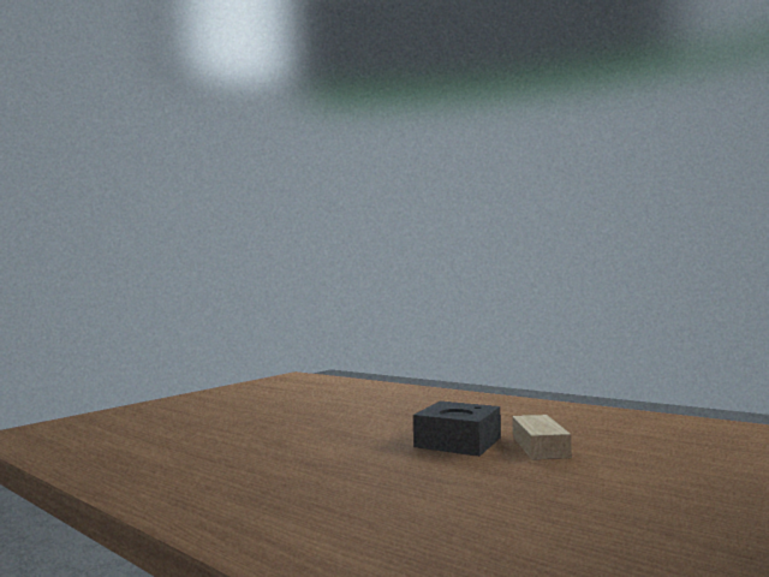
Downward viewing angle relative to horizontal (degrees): 0
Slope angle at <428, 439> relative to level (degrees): 90
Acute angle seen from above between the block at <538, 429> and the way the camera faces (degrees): 0
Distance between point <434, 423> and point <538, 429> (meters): 0.11
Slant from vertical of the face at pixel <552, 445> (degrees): 0
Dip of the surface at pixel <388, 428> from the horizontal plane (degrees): 0
